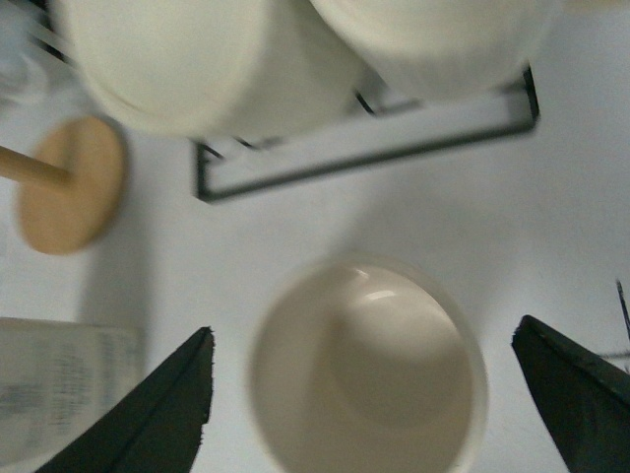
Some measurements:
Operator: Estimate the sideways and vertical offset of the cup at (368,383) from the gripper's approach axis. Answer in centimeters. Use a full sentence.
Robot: The in-plane displacement from the gripper axis to the cup at (368,383) amounts to 2.1 centimeters right and 10.4 centimeters down.
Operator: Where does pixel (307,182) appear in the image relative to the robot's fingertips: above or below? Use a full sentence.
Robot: In the image, pixel (307,182) is above the robot's fingertips.
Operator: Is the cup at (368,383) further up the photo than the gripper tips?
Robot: No.
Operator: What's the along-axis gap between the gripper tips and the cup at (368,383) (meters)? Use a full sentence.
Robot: Projected onto the approach axis, the distance from the fingertips to the cup at (368,383) comes to 0.070 meters.
